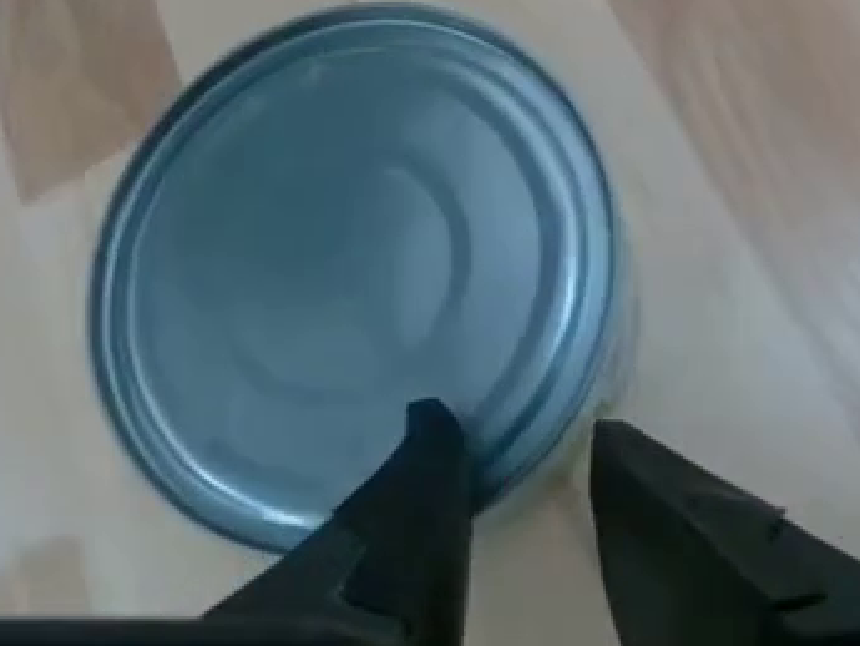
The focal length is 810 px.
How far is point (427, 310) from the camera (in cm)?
11.3
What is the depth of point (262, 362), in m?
0.118
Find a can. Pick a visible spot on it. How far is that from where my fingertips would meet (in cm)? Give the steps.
Where the fingertips would meet: at (533, 455), depth ≈ 10.9 cm
Can: at (362, 260), depth ≈ 11.7 cm
Ahead = object depth − fingertip depth = 11.7 − 10.9 = 0.8 cm
Right of the fingertips ≈ -2.4 cm
Down from the fingertips ≈ -2.7 cm
Total distance = √(ahead² + right² + down²) = √(0.8² + (-2.4)² + (-2.7)²) = 3.7 cm
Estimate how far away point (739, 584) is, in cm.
6.3
